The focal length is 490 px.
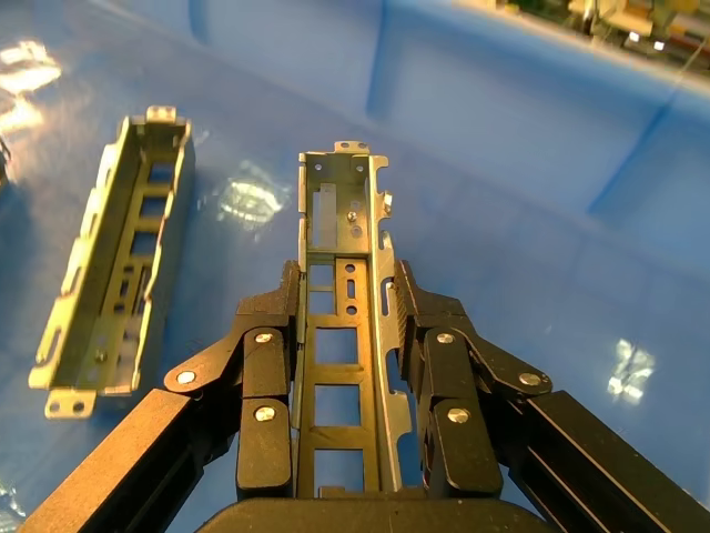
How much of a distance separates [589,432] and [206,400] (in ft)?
0.228

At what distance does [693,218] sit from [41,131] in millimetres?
316

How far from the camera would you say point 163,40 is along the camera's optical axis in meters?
0.287

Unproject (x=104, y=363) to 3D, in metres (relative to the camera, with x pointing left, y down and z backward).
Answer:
(0.086, 0.033, -0.159)

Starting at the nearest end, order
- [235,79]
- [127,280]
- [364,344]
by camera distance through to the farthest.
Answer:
[364,344]
[127,280]
[235,79]

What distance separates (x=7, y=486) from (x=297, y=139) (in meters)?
0.196

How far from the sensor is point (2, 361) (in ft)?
0.542

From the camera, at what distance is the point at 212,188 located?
0.229m

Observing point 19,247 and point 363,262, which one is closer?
point 363,262

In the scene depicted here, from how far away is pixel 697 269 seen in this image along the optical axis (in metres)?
0.248

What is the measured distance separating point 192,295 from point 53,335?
0.056 metres

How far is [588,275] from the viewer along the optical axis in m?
0.240

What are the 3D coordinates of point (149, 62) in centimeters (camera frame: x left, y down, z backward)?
(12.1, -11.9, -27.5)

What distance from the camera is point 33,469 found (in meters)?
0.148

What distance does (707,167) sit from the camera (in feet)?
0.694

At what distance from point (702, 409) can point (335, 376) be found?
0.551ft

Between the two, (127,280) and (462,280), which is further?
(462,280)

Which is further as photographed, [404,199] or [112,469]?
[404,199]

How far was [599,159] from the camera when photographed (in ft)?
0.756

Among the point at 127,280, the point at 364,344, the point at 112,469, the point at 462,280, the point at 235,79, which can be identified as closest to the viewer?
the point at 112,469

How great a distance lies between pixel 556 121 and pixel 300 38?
135 millimetres

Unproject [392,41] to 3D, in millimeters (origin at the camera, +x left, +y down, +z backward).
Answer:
(-17, -106, -232)

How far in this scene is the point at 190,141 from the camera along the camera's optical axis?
0.214 meters
